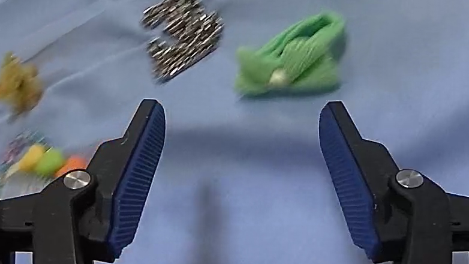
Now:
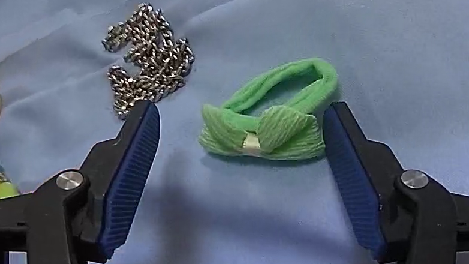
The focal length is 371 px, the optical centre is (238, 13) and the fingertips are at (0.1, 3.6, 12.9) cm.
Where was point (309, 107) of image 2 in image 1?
[323, 41]
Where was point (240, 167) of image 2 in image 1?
[268, 102]
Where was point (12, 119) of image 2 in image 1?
[54, 97]
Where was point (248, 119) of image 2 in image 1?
[274, 60]
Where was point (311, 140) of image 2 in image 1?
[327, 67]
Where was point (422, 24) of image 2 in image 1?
out of view
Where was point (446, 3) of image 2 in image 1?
out of view
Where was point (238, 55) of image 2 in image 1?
[263, 19]
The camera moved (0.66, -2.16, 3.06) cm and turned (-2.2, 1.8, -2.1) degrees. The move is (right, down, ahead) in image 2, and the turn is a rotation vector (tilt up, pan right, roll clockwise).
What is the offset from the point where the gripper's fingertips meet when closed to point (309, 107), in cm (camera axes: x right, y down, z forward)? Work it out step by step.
In image 1: (323, 41)
Lens distortion: small
Without the rotation = (323, 41) rotated by (2.2, -1.8, 2.1) degrees = (310, 29)
Disparity in y = 29 - 107 = -78 px
Pixels from centre = 29 - 13 = 16 px
Depth = (focal length × move down - pixels from centre × move ahead) / disparity = (371 × (-2.16) - 16 × 3.06) / (-78) = (-801.36 - 48.96) / (-78) = -850.32 / (-78) = 10.9 cm
Right of the camera ≈ 2.2 cm
Down from the camera ≈ 2.9 cm
Offset = (right, down, depth) - fingertips = (2.2, 2.9, 10.9) - (0.1, 3.6, 12.9) = (2.1, -0.7, -2.0) cm
Between the fingers? maybe
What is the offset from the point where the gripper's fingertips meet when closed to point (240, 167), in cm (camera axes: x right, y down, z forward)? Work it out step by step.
In image 1: (268, 102)
Lens distortion: too large to triangulate
Depth by eye ≈ 12.4 cm
Right of the camera ≈ 0.1 cm
Down from the camera ≈ 5.5 cm
Offset = (right, down, depth) - fingertips = (0.1, 5.5, 12.4) - (0.1, 3.6, 12.9) = (0.0, 1.9, -0.5) cm
Between the fingers? maybe
